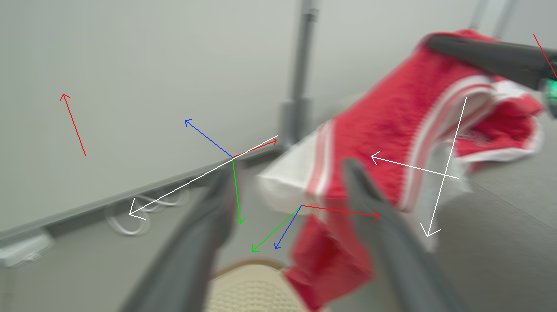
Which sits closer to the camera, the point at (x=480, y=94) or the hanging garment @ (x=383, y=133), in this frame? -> Should be the point at (x=480, y=94).
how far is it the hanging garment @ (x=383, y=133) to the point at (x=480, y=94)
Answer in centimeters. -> roughly 6.7 cm
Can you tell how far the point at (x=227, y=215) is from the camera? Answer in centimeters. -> Approximately 8.6 cm.
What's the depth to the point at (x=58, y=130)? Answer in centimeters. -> Its depth is about 52.8 cm.
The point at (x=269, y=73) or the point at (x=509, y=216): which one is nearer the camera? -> The point at (x=509, y=216) is closer to the camera.
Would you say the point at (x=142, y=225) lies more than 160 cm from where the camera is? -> Nope
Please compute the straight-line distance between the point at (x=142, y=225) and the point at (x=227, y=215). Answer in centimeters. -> That's roughly 71.3 cm.
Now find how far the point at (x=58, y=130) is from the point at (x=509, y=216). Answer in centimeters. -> Just about 77.5 cm.
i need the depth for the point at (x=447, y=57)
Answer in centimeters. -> It's 17.9 cm away.
